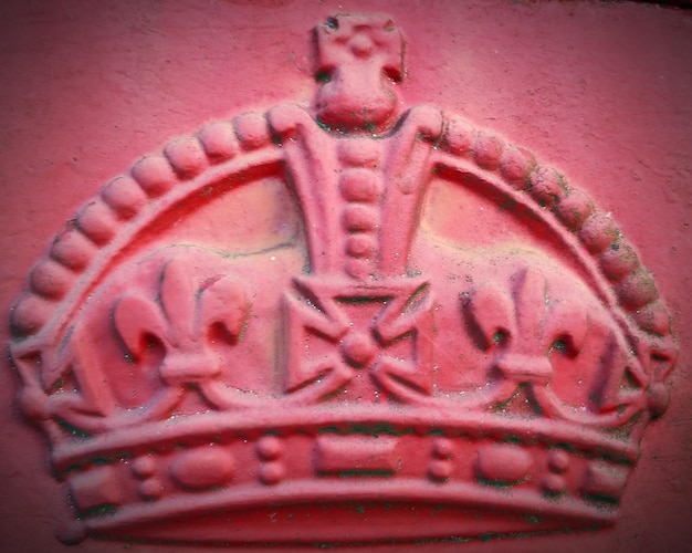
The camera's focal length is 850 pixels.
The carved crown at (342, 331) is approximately 20.0 cm in width.
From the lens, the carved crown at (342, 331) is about 25.5 cm away.
